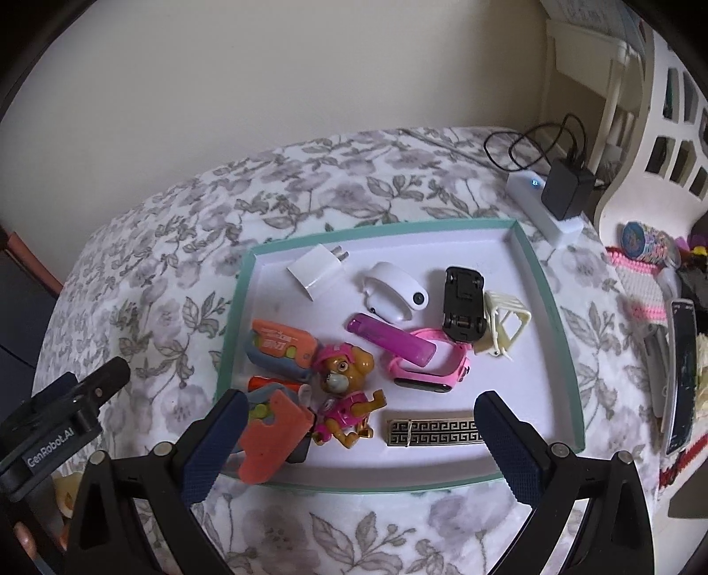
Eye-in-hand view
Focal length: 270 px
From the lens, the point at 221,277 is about 30.9cm away.
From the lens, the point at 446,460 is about 17.6cm away.
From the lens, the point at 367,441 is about 19.4cm away.
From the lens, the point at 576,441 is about 14.3cm away.
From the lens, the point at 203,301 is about 29.5cm away.
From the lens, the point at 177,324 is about 28.6cm away.
